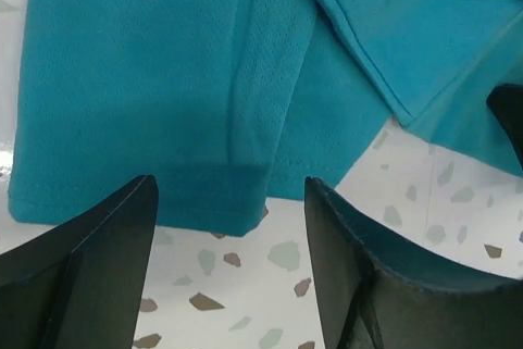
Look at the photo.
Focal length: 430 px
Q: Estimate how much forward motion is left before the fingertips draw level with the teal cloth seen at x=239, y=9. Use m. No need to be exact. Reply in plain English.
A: 0.06 m forward.
